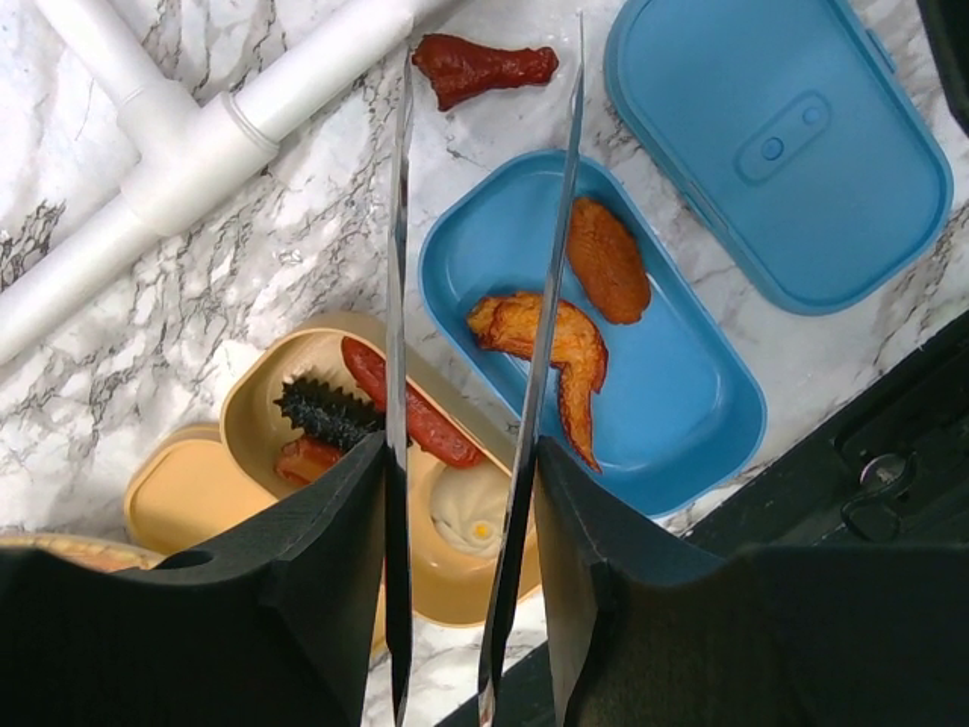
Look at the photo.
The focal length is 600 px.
the blue box at (682, 394) left/right of gripper ... Right.
the tan box at (250, 402) sideways distance from gripper ... 11.9 cm to the left.
fingers to the tan box at (250, 402) forward along the approach axis ... 10.6 cm.
the blue box at (682, 394) distance along gripper axis ... 11.6 cm.
